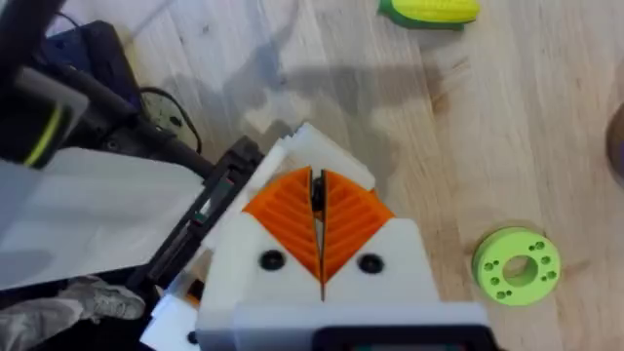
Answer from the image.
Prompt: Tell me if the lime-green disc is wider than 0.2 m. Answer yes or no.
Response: No.

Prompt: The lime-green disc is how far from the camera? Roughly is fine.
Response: 0.39 m.

